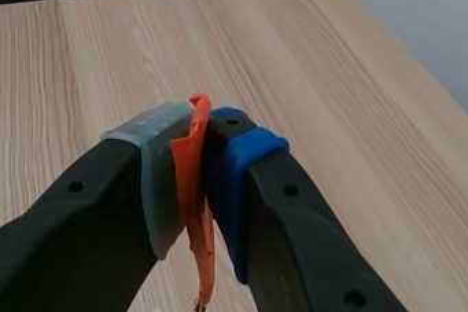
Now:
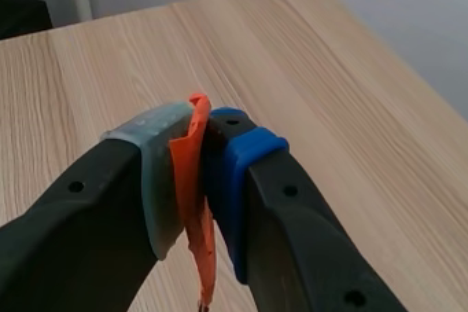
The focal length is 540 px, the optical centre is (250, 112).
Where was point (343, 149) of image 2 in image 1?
[360, 151]
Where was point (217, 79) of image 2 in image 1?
[232, 66]
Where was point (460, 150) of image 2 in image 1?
out of view
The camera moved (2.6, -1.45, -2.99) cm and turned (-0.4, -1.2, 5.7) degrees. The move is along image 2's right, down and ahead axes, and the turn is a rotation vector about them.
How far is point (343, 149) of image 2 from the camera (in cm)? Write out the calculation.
Match in image 1: (360, 151)
Lens distortion: small
With the camera's turn undone = (360, 151) rotated by (0.4, 1.2, -5.7) degrees = (375, 136)
Parallax in x = 375 - 343 = 32 px
Pixels from centre = 375 - 250 = 125 px
Depth = (focal length × move right - pixels from centre × move ahead) / parallax = (540 × 2.6 - 125 × (-2.99)) / 32 = (1404 - (-373.75)) / 32 = 1777.75 / 32 = 55.6 cm
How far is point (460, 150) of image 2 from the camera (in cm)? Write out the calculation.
Match in image 1: out of view, so can't triangulate
Depth ≈ 56.1 cm
